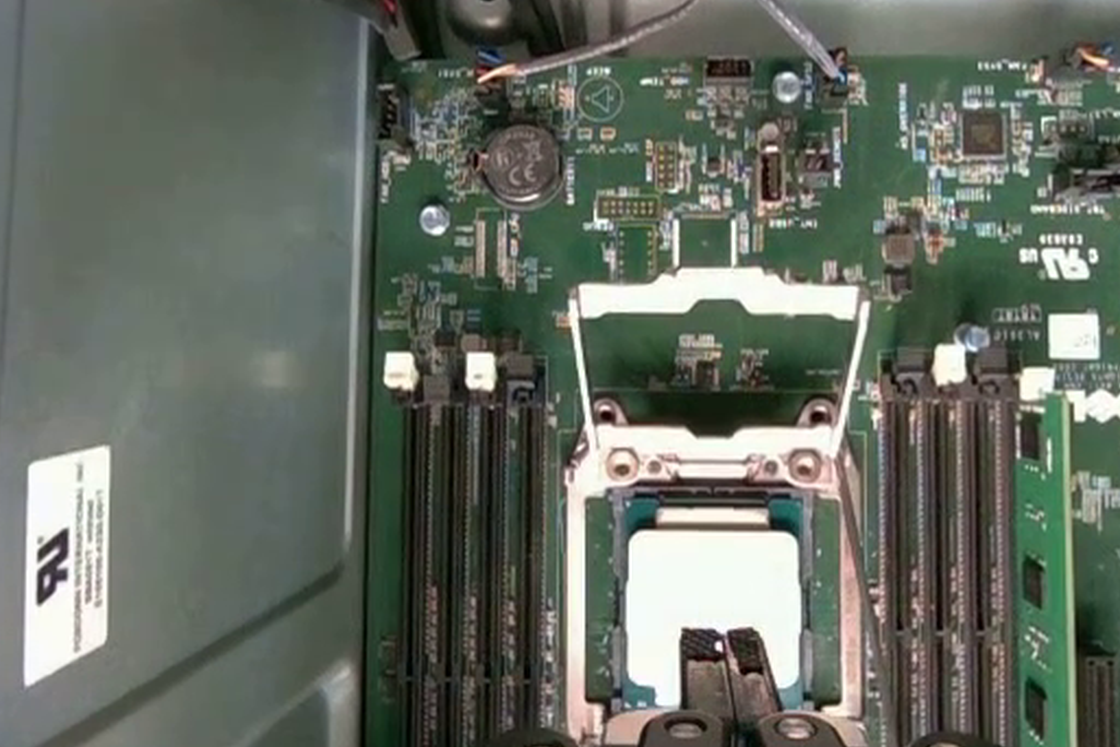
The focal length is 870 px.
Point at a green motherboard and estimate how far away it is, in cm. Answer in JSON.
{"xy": [1068, 274], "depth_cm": 22.6}
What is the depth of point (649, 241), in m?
0.230
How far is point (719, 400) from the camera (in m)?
0.227
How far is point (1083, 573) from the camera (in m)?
0.221
